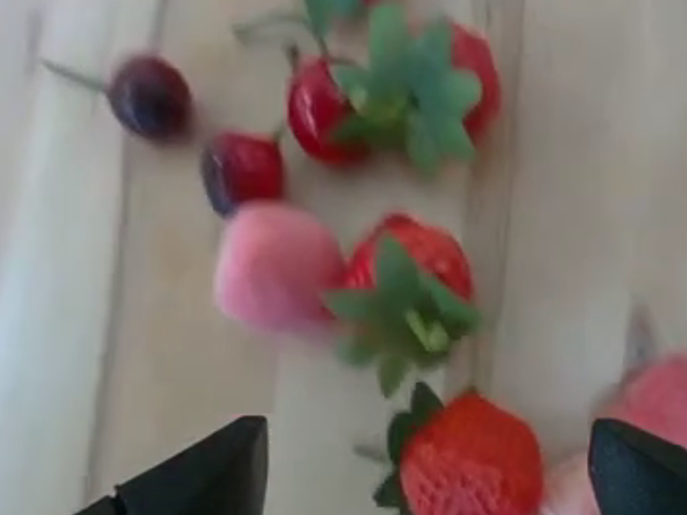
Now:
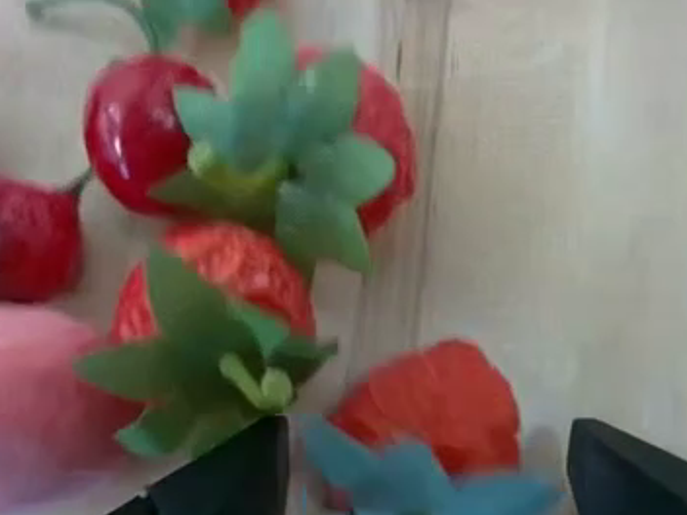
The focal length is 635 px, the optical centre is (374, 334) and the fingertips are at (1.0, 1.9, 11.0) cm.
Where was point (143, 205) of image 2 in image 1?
[326, 153]
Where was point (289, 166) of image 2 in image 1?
[412, 98]
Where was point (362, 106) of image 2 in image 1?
[456, 52]
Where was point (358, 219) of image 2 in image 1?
[463, 127]
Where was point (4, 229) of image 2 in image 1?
[241, 167]
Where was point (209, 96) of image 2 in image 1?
[356, 67]
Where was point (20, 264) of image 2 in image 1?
[251, 186]
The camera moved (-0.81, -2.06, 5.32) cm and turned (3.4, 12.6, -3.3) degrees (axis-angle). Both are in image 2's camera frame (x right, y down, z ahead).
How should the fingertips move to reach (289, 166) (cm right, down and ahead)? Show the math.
Match in image 1: (412, 98)
Lens distortion: small
Without the rotation = (412, 98) rotated by (-3.4, -12.6, 3.3) degrees = (285, 137)
Shift in y = 137 - 166 = -29 px
Pixels from centre = 137 - 334 = -197 px
Depth = (focal length * move down - pixels from centre * move ahead) / shift = (635 * (-2.06) - (-197) * 5.32) / (-29) = (-1308.1 - (-1048.04)) / (-29) = -260.06 / (-29) = 9.0 cm
Right of the camera = (x - centre x) * depth / focal length = (289 - 374) * 9.0 / 635 = -1.2 cm
Down from the camera = (y - centre y) * depth / focal length = (166 - 334) * 9.0 / 635 = -2.4 cm
From the fingertips = (right, down, depth) - fingertips = (-1.2, -2.4, 9.0) - (1.0, 1.9, 11.0) = (-2.2, -4.3, -2.0) cm
Between the fingers? no
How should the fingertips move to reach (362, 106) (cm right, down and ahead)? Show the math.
Match in image 1: (456, 52)
Lens distortion: small
Without the rotation = (456, 52) rotated by (-3.4, -12.6, 3.3) degrees = (330, 99)
Shift in x = 330 - 362 = -32 px
Pixels from centre = 330 - 374 = -44 px
Depth = (focal length * move right - pixels from centre * move ahead) / shift = (635 * (-0.81) - (-44) * 5.32) / (-32) = (-514.35 - (-234.08)) / (-32) = -280.27 / (-32) = 8.8 cm
Right of the camera = (x - centre x) * depth / focal length = (362 - 374) * 8.8 / 635 = -0.2 cm
Down from the camera = (y - centre y) * depth / focal length = (106 - 334) * 8.8 / 635 = -3.2 cm
From the fingertips = (right, down, depth) - fingertips = (-0.2, -3.2, 8.8) - (1.0, 1.9, 11.0) = (-1.2, -5.1, -2.2) cm
Between the fingers? no
